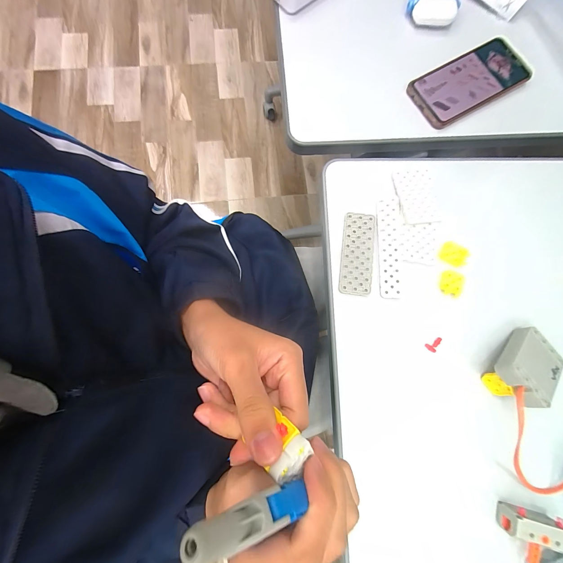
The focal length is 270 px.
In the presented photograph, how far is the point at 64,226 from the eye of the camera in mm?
174

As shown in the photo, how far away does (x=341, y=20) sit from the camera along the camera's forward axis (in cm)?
38.6

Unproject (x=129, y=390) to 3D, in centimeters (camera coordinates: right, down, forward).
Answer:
(-12.7, 9.2, 22.3)

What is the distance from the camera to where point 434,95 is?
349 mm

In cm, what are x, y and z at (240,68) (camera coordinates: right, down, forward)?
(-17.0, -87.8, 109.6)

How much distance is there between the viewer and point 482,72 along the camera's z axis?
0.354 metres

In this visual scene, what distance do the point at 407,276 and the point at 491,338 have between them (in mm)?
119

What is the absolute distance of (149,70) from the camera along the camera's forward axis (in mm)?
1027

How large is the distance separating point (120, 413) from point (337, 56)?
0.559m

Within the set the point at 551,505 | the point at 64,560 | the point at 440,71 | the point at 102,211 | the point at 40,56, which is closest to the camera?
the point at 64,560

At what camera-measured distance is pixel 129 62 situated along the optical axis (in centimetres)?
105.1

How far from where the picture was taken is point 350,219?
32.3 centimetres

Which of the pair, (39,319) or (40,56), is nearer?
(39,319)

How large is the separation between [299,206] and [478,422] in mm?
825

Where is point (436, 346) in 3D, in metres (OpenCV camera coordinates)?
(0.176, 0.074, 0.302)

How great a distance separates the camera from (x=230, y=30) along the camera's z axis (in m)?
1.110

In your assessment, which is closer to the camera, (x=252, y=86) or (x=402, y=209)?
(x=402, y=209)

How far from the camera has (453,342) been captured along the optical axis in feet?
0.996

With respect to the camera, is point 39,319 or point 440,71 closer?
point 39,319

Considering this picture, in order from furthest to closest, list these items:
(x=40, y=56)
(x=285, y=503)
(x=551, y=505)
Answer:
1. (x=40, y=56)
2. (x=551, y=505)
3. (x=285, y=503)

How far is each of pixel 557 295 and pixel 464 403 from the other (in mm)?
174

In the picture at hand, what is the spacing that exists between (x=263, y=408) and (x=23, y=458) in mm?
112

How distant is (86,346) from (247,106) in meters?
1.124
